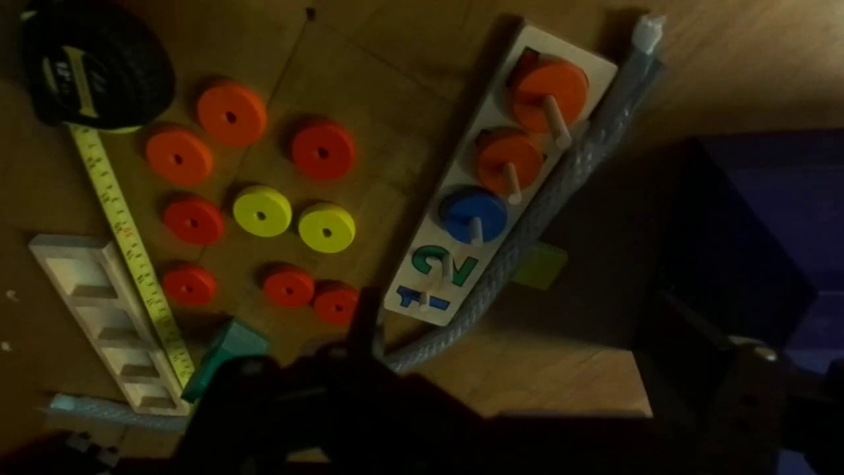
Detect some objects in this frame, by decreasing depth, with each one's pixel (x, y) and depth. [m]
gray rope: [87, 407], 0.484 m
orange ring: [335, 303], 0.365 m
orange ring: [184, 284], 0.362 m
orange ring: [289, 285], 0.358 m
orange ring: [196, 220], 0.328 m
green block: [540, 266], 0.325 m
yellow block: [262, 211], 0.318 m
yellow block: [324, 227], 0.318 m
orange ring: [178, 155], 0.294 m
orange ring: [322, 149], 0.287 m
blue ring: [457, 211], 0.284 m
orange ring: [231, 113], 0.275 m
orange ring: [497, 148], 0.257 m
wooden number peg board: [544, 85], 0.234 m
orange ring: [563, 80], 0.232 m
gray rope: [641, 68], 0.231 m
black tape measure: [92, 63], 0.229 m
purple box: [755, 238], 0.214 m

